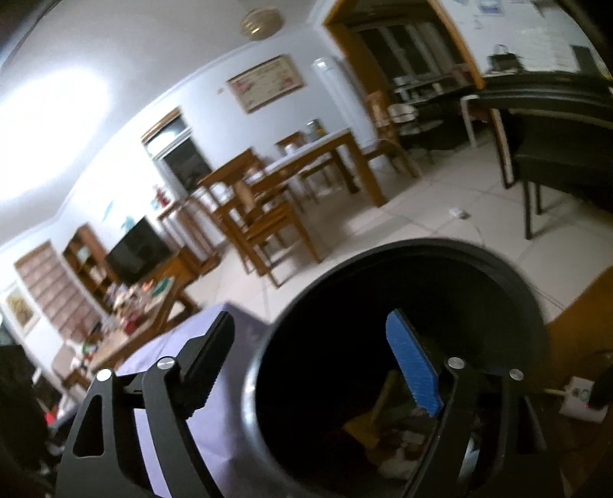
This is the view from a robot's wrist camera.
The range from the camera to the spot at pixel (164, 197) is 2.8 metres.
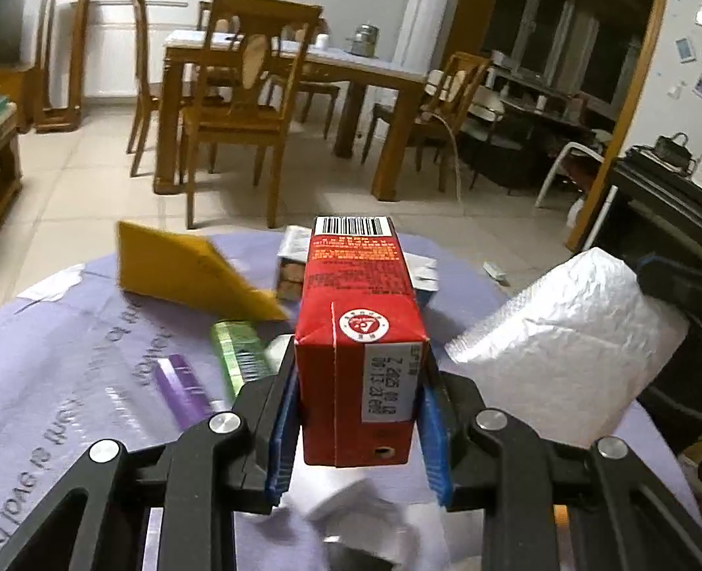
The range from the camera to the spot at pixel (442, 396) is 0.1 metres.
